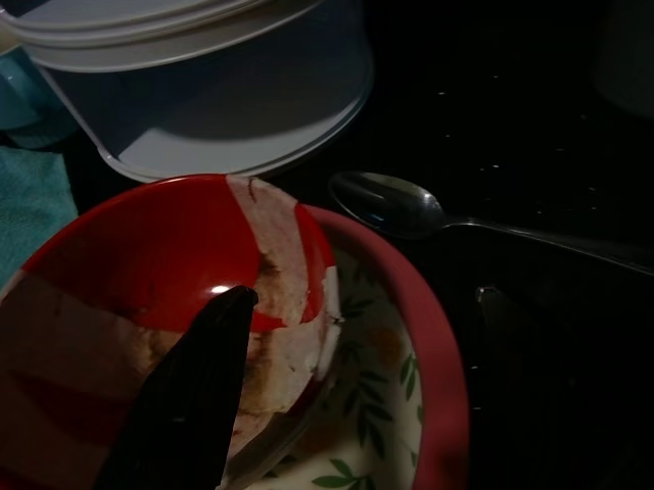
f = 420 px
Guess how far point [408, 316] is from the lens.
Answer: about 17.7 cm
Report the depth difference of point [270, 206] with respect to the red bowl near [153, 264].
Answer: about -2.8 cm
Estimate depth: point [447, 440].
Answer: about 14.5 cm
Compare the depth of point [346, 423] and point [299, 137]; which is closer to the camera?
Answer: point [346, 423]
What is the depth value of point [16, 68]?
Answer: about 30.8 cm
